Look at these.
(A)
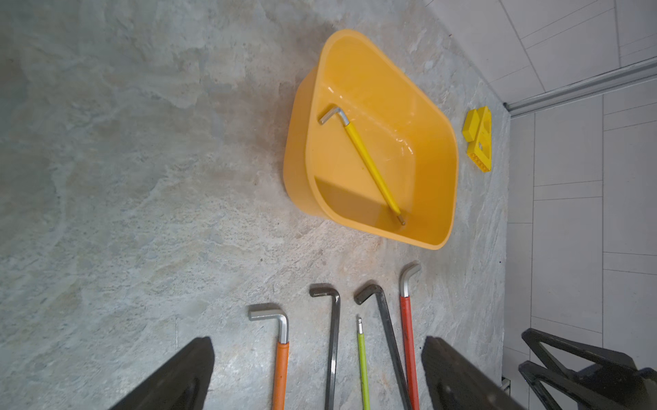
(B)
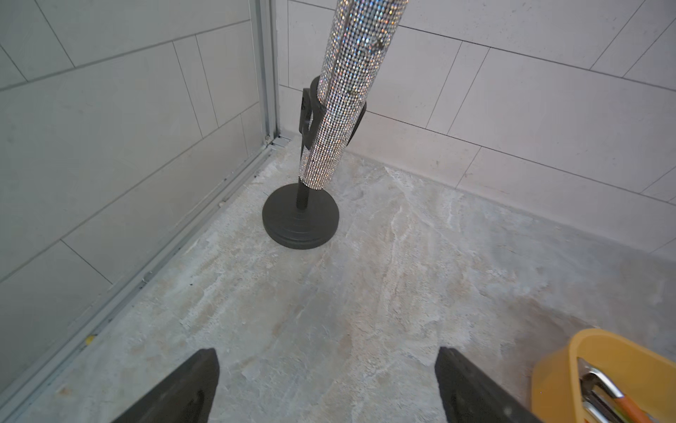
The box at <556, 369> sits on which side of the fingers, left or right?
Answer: Right.
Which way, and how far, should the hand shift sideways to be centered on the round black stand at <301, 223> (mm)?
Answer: 36 mm left.
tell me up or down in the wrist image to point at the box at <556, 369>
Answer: Down.
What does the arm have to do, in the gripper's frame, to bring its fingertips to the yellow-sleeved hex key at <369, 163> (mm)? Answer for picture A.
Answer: 64 mm right, then 12 mm up, then 224 mm forward.
